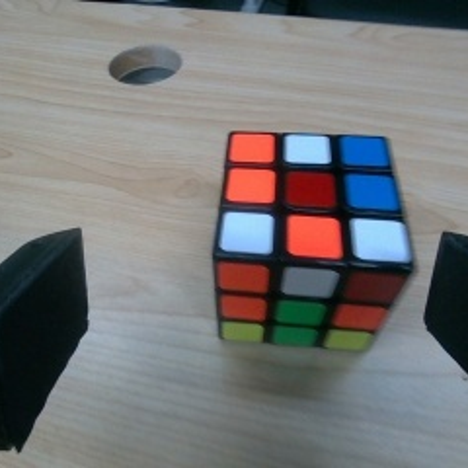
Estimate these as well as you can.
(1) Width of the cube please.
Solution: 6 cm.
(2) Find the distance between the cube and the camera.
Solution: 12 cm.
